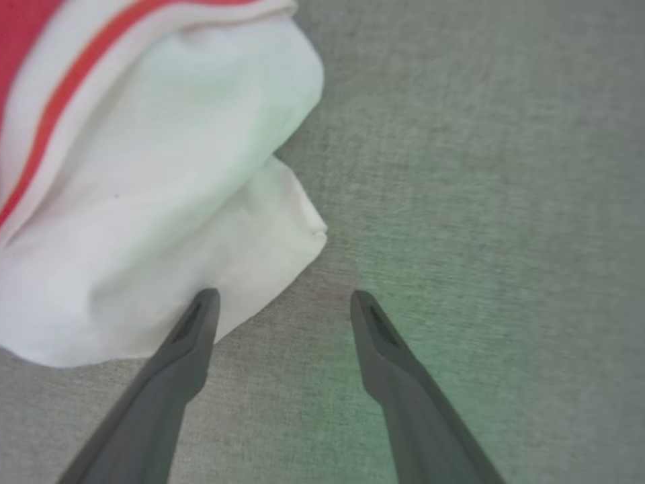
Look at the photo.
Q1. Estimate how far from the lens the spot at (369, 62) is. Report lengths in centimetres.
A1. 10.5 cm

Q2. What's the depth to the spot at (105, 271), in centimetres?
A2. 7.4 cm

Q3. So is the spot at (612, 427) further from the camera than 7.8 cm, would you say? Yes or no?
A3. yes

